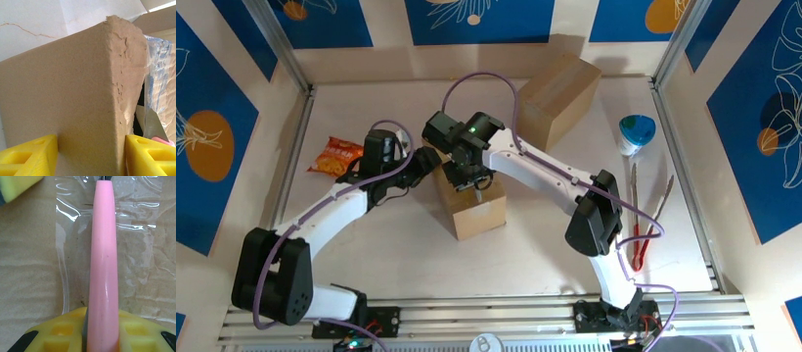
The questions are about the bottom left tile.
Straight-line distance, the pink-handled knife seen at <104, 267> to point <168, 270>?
Somewhere around 3.0 inches.
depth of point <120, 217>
I'd say 4.3 inches.
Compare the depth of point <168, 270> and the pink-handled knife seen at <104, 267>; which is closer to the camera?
It looks like the pink-handled knife seen at <104, 267> is nearer.
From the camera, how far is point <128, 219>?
4.2 inches or so.
